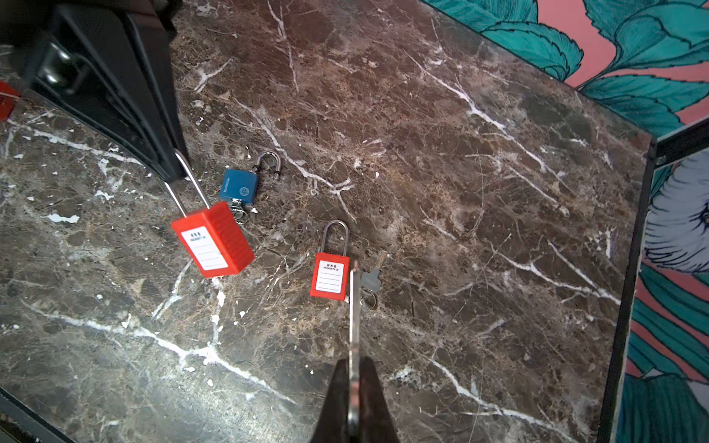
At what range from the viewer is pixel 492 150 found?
0.371 m

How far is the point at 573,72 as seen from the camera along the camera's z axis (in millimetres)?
443

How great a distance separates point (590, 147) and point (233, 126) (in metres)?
0.540

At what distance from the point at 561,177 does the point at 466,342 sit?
0.913 feet

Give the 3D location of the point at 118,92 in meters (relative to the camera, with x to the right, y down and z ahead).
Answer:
(-0.119, -0.065, 0.127)

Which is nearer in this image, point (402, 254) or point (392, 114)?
point (402, 254)

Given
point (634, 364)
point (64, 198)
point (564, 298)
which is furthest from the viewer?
point (634, 364)

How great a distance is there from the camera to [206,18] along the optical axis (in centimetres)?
37.1

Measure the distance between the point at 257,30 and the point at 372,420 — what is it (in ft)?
1.562

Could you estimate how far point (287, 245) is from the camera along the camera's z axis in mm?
298

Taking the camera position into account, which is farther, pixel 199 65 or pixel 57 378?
pixel 199 65

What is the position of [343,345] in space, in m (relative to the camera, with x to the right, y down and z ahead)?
(-0.008, 0.122, 0.276)

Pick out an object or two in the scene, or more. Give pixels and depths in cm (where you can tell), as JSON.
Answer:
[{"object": "flat silver key", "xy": [355, 306]}, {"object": "grey-headed key", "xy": [371, 281], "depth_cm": 29.6}, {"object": "marble table", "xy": [460, 172], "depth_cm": 35.4}, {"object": "blue padlock", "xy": [238, 186], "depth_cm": 29.4}, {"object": "red padlock", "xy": [212, 239], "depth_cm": 16.4}]

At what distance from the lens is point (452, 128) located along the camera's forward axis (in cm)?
37.3

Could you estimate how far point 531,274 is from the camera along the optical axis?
326mm

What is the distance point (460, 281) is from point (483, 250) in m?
0.052

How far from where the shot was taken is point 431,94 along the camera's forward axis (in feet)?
1.263

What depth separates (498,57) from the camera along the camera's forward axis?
1.391 ft
